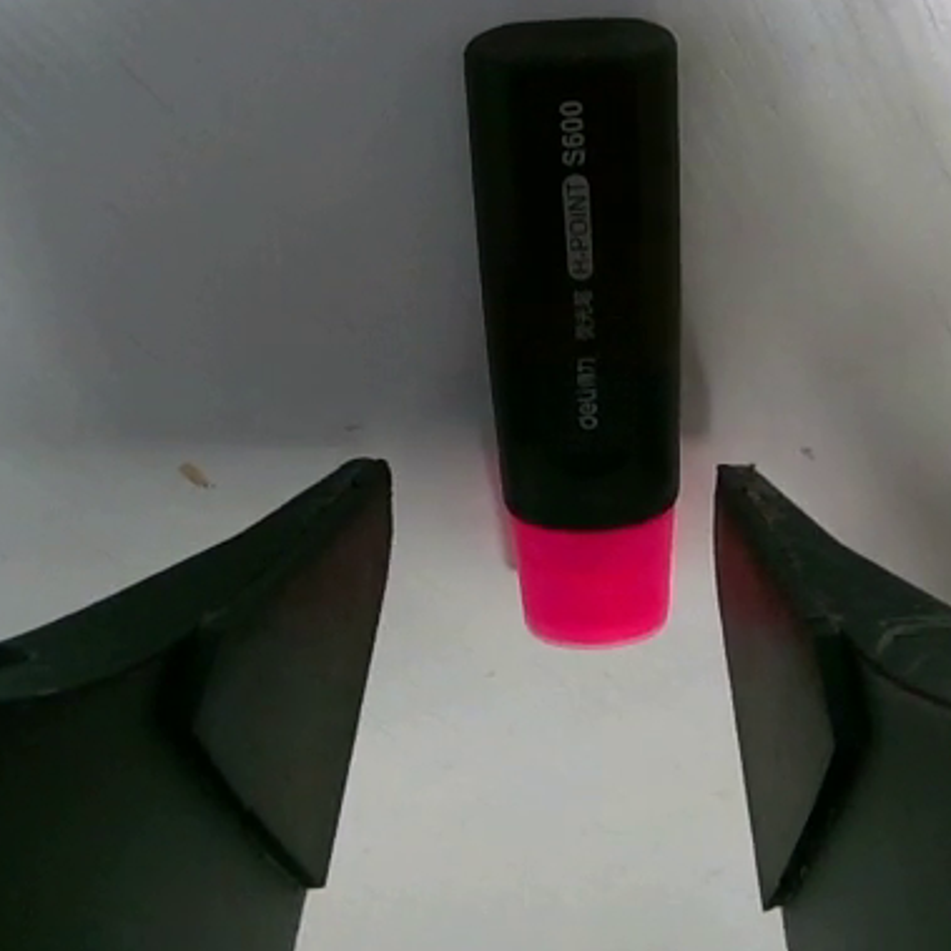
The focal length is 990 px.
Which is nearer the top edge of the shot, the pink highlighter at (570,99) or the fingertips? The pink highlighter at (570,99).
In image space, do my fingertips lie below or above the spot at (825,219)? Below.
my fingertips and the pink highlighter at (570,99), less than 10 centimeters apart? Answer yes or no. Yes.
